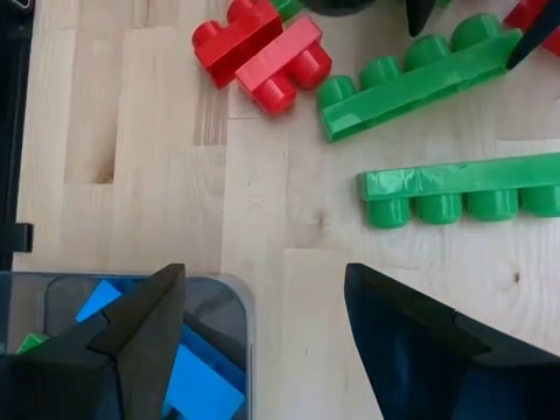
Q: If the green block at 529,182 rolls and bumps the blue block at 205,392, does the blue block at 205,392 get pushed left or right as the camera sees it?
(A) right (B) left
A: B
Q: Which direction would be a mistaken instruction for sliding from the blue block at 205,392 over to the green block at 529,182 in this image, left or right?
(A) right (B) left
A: B
